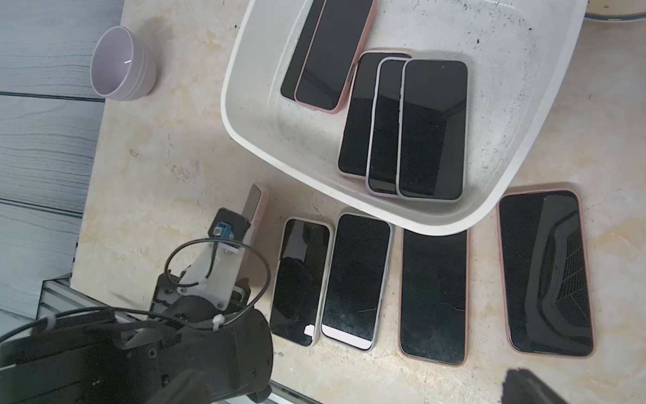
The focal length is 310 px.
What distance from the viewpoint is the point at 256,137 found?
409mm

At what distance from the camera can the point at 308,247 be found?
1.348ft

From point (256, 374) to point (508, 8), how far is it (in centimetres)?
40.6

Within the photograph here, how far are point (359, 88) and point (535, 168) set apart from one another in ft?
0.72

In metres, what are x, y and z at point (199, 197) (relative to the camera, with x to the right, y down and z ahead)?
(-0.194, -0.008, 0.529)

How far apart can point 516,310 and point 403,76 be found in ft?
0.85

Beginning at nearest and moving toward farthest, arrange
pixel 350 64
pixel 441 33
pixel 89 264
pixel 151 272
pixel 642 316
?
1. pixel 642 316
2. pixel 441 33
3. pixel 350 64
4. pixel 151 272
5. pixel 89 264

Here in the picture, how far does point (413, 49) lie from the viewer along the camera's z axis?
1.191ft

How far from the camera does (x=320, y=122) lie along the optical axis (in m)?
0.42

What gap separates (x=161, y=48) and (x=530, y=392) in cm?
70.1

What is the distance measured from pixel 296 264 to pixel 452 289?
197 mm

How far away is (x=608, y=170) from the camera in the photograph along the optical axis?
0.860ft

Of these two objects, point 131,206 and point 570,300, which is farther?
point 131,206

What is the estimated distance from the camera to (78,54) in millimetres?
689

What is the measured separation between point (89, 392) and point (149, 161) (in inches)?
18.66

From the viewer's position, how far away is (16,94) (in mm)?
634

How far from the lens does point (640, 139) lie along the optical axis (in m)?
0.25

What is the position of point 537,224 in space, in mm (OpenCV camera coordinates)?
(214, 21, 287)

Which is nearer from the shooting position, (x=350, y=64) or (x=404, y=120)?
(x=404, y=120)

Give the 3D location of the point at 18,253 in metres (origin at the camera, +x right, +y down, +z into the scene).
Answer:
(-0.567, 0.088, 0.657)

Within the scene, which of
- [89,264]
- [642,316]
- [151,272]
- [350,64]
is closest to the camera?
[642,316]

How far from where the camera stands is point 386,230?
0.36 meters
